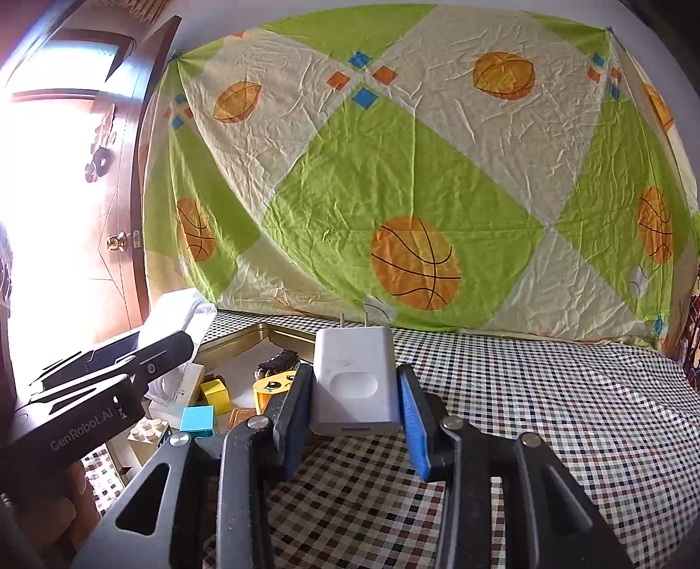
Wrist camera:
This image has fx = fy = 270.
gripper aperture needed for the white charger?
3.4 cm.
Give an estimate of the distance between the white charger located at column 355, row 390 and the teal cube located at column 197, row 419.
17.6 cm.
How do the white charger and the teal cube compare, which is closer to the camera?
The white charger.
